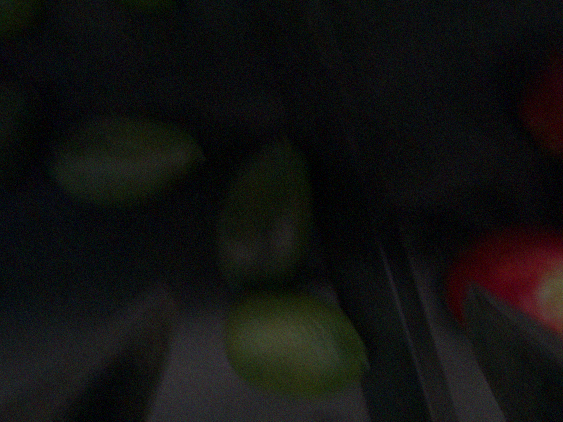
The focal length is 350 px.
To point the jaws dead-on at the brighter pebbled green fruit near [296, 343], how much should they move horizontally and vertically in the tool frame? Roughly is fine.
0.00 metres to the left, then 0.08 metres down.
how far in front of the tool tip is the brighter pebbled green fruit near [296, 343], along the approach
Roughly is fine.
Approx. 0.05 metres.
